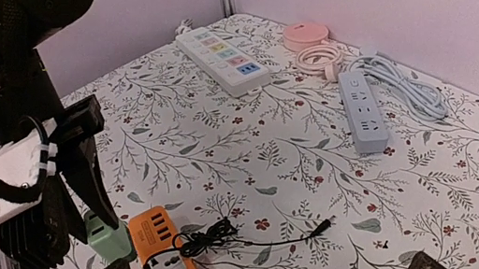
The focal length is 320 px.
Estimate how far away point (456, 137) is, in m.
0.42
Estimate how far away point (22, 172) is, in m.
0.13
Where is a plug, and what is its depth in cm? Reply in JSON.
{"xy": [108, 239], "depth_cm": 22.0}
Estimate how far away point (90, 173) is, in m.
0.19
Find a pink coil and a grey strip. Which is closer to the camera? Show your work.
Pink coil: pixel (310, 36), depth ≈ 66.2 cm
Grey strip: pixel (362, 109), depth ≈ 45.2 cm
Depths: 45.2 < 66.2
Closer to the camera: grey strip
